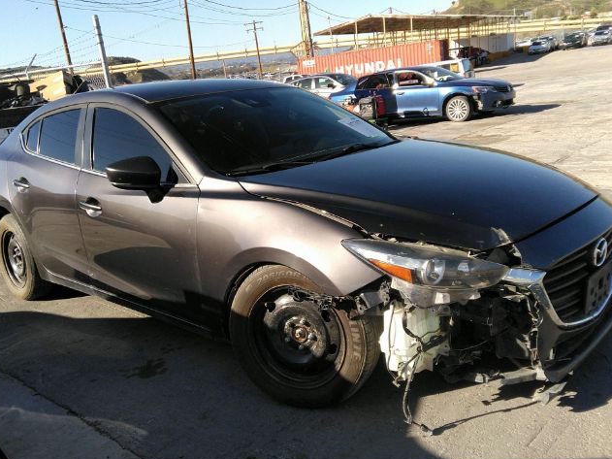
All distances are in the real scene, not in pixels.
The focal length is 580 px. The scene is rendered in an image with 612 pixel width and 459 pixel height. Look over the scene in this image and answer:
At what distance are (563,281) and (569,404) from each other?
662 mm

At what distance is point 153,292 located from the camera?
350 centimetres

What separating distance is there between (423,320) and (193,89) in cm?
231

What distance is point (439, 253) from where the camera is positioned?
2484 millimetres

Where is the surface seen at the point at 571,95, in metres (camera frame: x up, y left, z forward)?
(3.84, -7.61, 17.06)

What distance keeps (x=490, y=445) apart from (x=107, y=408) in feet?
6.58

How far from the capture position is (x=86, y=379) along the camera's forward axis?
3.53 meters

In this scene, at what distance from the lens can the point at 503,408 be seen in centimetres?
289

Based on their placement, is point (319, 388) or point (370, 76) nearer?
point (319, 388)

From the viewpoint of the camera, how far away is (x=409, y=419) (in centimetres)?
274

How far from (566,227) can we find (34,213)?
3.66 metres

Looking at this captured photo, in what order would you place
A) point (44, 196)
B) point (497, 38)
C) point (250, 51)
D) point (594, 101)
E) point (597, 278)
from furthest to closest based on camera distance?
point (250, 51), point (497, 38), point (594, 101), point (44, 196), point (597, 278)

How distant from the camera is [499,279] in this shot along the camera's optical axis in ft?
7.96

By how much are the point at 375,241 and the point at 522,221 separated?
0.67 meters

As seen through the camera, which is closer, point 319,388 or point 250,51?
point 319,388

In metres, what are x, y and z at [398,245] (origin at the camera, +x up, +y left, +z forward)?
(-0.07, -0.40, 2.55)

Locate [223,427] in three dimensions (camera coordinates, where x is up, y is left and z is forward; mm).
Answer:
(-1002, 418, 2924)

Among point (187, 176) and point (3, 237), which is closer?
point (187, 176)

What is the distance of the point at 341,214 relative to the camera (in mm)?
2714

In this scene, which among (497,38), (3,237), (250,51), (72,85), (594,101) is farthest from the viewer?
(250,51)

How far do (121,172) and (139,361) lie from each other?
129 centimetres

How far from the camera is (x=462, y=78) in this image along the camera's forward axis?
15.8 m

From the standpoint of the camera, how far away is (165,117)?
3473mm
